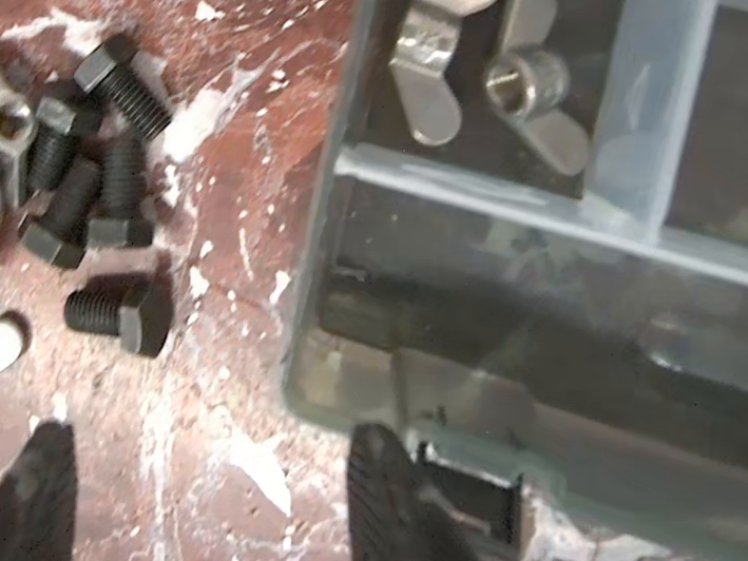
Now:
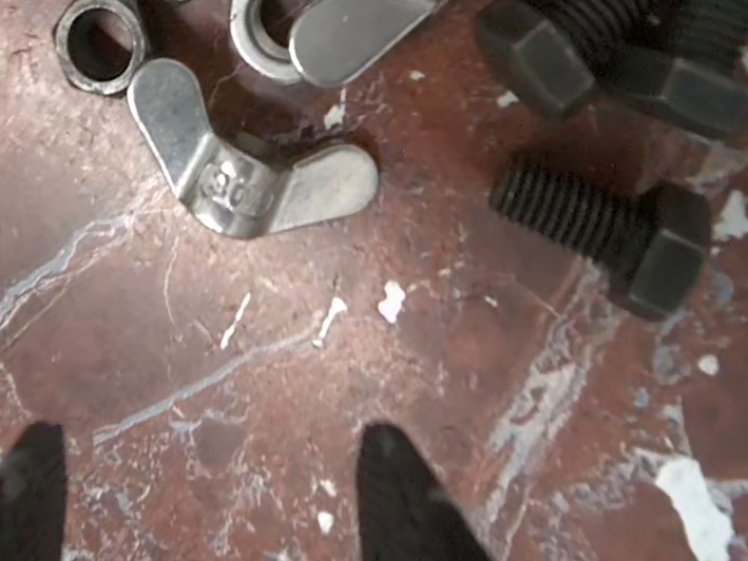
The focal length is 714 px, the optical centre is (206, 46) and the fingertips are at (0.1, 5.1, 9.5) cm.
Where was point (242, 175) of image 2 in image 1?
out of view
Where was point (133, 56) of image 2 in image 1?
out of view
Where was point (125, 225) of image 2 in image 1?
out of view
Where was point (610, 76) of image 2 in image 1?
[79, 237]
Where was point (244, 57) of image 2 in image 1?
out of view
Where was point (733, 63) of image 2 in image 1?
[139, 206]
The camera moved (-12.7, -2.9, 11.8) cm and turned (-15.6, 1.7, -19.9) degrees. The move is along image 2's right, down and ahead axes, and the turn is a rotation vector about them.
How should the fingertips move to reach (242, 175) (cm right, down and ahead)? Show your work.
In image 1: out of view, so can't triangulate
Depth by eye ≈ 14.4 cm
Right of the camera ≈ 0.7 cm
Down from the camera ≈ 2.4 cm
Offset = (right, down, depth) − fingertips = (0.7, 2.4, 14.4) − (0.1, 5.1, 9.5) = (0.6, -2.7, 4.9) cm
Between the fingers? no
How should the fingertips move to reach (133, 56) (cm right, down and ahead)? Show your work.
In image 1: out of view, so can't triangulate
Depth by eye ≈ 14.8 cm
Right of the camera = (x − centre x) × depth ÷ focal length = (133 − 206) × 14.8 ÷ 714 = -1.5 cm
Down from the camera = (y − centre y) × depth ÷ focal length = (56 − 46) × 14.8 ÷ 714 = 0.2 cm
Offset = (right, down, depth) − fingertips = (-1.5, 0.2, 14.8) − (0.1, 5.1, 9.5) = (-1.6, -4.9, 5.3) cm
Between the fingers? no
